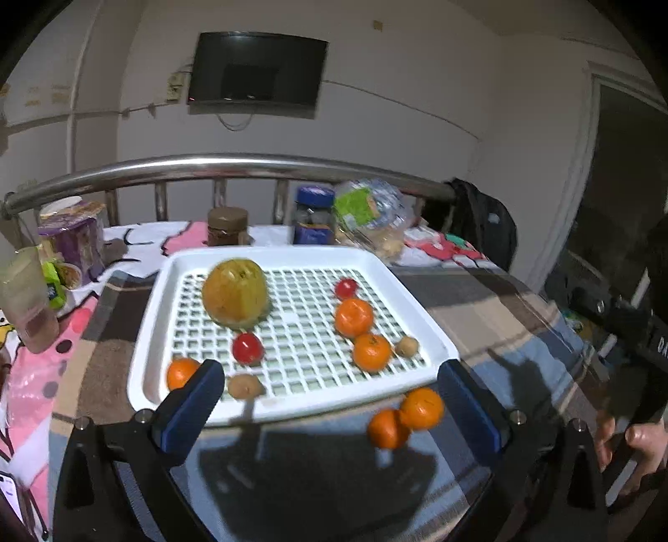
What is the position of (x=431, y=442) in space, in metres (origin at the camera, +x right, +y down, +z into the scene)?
(0.093, 0.143, 0.191)

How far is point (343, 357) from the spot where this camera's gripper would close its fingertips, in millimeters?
127

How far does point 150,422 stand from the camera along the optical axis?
0.199 ft

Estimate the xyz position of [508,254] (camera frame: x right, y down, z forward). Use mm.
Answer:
(664, -123, 787)

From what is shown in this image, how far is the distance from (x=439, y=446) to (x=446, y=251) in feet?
1.712

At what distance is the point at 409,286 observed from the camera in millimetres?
417

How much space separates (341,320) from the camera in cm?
26.3

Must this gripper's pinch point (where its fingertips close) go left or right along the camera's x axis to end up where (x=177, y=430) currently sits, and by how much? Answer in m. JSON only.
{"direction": "left", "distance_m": 0.051}

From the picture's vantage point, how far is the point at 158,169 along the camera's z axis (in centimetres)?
41.2

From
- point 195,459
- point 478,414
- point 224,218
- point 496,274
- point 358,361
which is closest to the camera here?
point 478,414

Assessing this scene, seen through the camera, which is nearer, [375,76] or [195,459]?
[195,459]

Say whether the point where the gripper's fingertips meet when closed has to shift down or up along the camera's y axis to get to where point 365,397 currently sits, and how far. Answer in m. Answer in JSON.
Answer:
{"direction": "down", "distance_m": 0.053}

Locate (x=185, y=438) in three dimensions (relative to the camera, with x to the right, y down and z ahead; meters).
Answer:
(-0.051, 0.053, 0.068)

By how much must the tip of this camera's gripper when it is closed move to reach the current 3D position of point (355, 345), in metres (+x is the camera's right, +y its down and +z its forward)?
(0.024, 0.021, 0.108)

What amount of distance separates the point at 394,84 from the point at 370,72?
7.34 inches

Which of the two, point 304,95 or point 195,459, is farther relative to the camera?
point 304,95

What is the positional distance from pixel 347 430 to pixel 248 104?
160.1 centimetres

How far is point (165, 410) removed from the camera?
0.068 meters

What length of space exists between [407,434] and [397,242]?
1.229ft

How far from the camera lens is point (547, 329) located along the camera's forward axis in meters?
0.376

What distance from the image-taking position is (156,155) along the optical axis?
1135 millimetres

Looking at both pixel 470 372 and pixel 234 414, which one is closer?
pixel 234 414

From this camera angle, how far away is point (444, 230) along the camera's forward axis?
0.783 metres

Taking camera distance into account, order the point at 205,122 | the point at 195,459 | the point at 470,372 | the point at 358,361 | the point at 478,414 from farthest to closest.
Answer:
the point at 205,122
the point at 470,372
the point at 358,361
the point at 195,459
the point at 478,414

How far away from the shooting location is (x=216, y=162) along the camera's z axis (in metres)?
0.457

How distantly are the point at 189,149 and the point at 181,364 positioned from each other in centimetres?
153.4

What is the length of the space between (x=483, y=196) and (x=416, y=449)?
2.646ft
